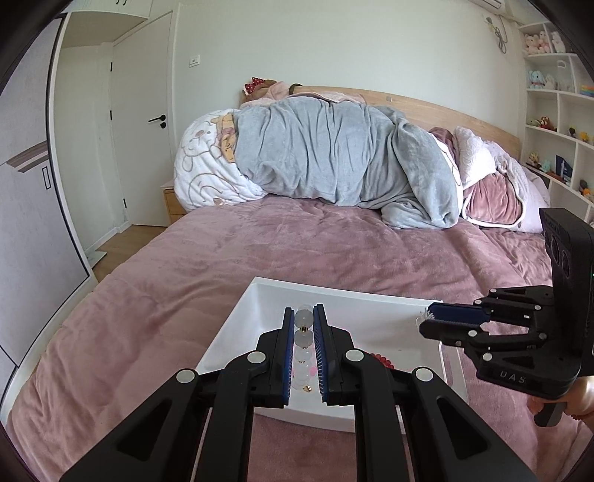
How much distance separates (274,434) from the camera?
21.4cm

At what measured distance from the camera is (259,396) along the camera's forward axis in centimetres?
6.2

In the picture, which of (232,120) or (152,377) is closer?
(152,377)

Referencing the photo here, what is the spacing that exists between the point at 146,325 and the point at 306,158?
26.84 inches

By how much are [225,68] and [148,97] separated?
0.746m

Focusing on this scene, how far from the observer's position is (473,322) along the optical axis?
5.87 inches

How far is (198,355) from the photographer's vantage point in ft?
0.985

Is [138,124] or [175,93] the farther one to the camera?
[138,124]

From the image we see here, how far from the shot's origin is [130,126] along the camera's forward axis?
133.5 centimetres

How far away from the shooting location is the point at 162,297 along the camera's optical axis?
15.11 inches

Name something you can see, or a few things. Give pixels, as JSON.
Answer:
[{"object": "white bead bracelet", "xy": [303, 335]}]

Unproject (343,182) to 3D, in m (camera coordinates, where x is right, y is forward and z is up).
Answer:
(0.159, 0.778, 0.265)

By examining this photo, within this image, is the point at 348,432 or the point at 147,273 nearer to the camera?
the point at 348,432

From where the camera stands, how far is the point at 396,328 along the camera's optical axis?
309 mm

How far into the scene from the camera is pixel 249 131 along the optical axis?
70.1 cm

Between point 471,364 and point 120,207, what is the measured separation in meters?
2.715

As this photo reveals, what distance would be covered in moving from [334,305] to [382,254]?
0.298 metres

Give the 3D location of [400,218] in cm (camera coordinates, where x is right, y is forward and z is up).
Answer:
(32.5, 68.1, 12.1)
